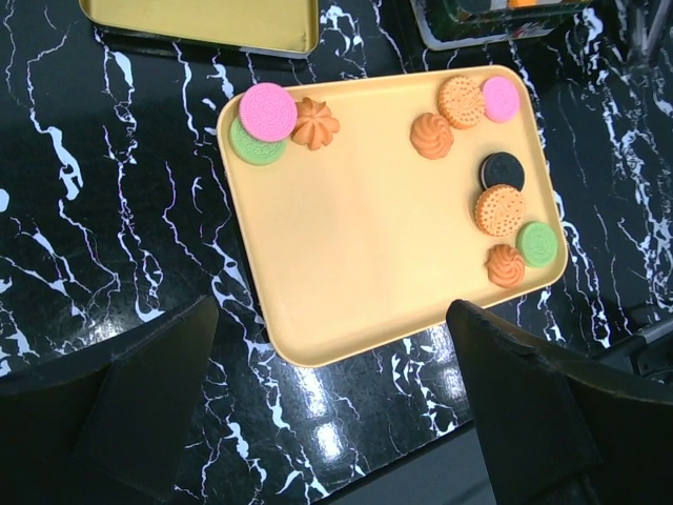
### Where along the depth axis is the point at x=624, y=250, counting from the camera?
453 mm

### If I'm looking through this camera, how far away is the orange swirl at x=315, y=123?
331 mm

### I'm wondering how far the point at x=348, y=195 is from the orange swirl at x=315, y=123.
64 mm

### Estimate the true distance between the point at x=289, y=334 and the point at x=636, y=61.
517 mm

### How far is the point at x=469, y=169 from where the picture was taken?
390 mm

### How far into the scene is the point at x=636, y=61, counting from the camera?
484 mm

